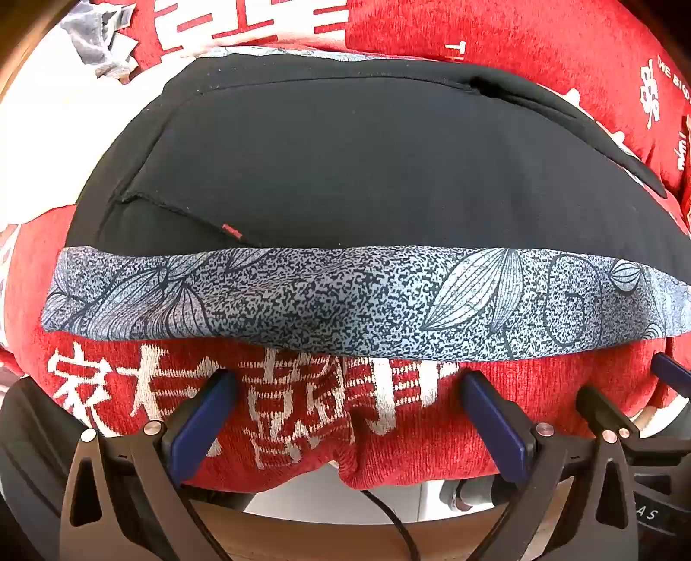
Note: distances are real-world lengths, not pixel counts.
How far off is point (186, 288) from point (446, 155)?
148 millimetres

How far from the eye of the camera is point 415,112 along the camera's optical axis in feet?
0.460

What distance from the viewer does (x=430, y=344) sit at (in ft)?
0.291

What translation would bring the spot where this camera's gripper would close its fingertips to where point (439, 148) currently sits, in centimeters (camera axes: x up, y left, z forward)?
(11.9, -5.4, 0.2)

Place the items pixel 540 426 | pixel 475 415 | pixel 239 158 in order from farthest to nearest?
pixel 239 158
pixel 475 415
pixel 540 426

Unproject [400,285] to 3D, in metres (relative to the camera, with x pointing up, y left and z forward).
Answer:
(0.003, -0.017, 0.085)

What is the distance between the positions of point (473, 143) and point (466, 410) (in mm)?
153

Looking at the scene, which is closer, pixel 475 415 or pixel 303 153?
pixel 475 415

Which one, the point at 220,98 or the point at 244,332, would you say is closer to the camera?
the point at 244,332

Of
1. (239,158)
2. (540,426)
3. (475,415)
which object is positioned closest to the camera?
(540,426)

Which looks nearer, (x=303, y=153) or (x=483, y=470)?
(x=483, y=470)

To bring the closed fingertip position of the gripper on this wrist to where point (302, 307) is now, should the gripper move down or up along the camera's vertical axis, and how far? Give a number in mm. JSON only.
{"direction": "up", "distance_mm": 31}

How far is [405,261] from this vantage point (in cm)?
8.7

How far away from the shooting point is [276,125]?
132mm

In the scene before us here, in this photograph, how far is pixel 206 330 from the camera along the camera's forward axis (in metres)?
0.080

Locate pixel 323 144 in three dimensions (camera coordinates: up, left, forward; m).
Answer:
(0.081, 0.013, 0.129)

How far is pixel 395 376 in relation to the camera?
0.098 meters

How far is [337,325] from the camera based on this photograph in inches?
3.26

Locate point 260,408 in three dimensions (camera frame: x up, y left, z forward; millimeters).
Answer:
(-46, 35, 96)

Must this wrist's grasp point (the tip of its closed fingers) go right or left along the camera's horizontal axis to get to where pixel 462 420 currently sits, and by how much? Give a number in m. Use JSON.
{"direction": "right", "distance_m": 0.050}

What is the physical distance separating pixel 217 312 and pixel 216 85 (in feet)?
0.662

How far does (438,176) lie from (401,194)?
0.086 ft

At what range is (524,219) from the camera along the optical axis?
0.123 m

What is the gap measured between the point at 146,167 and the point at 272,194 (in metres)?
0.099

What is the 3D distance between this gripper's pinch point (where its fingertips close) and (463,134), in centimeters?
15.7

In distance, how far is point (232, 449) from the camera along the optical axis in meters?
0.093

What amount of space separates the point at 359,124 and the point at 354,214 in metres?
0.065
